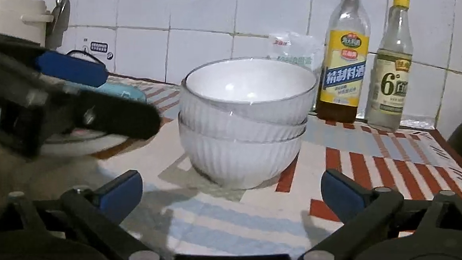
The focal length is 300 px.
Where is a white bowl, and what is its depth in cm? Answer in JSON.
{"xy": [242, 165], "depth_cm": 23.3}
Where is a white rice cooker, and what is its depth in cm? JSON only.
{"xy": [18, 16], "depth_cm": 56.0}
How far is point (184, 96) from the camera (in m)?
0.240
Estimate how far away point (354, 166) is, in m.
0.327
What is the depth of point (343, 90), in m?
0.492
